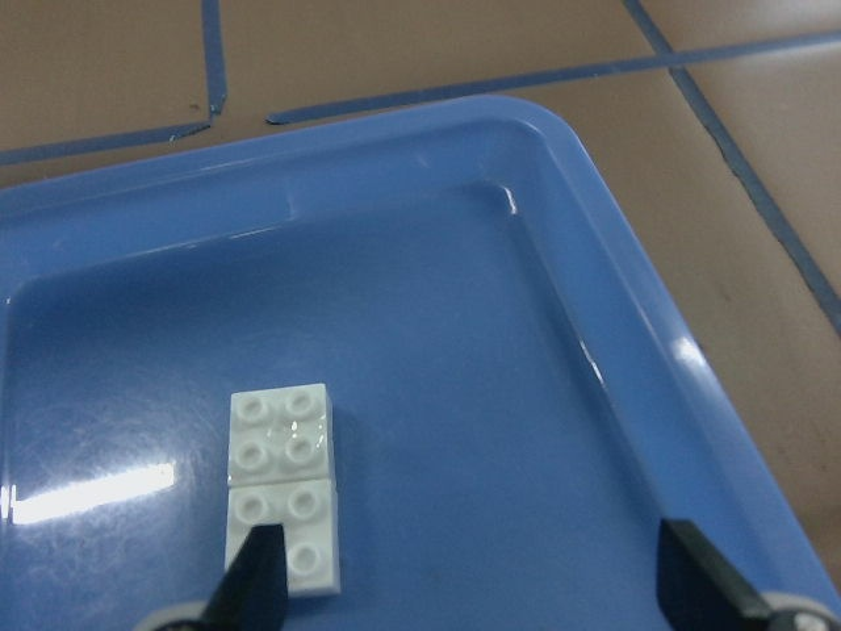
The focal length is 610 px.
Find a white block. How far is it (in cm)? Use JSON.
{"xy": [281, 426], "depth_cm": 20.4}
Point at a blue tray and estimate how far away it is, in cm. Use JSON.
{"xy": [436, 262], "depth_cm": 26.2}
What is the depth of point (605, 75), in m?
0.326
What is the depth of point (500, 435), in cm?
22.3
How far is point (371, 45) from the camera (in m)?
0.338
